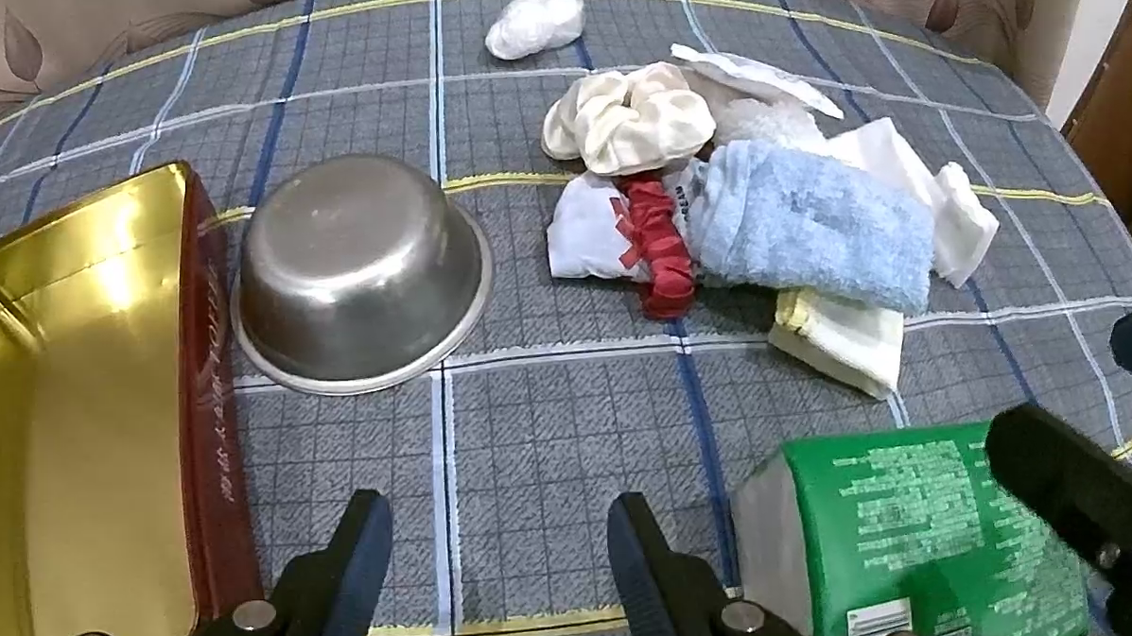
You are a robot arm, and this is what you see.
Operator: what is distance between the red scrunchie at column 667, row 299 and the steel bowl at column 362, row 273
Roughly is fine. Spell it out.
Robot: Twelve centimetres
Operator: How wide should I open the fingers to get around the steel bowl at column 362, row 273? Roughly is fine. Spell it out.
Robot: Eleven centimetres
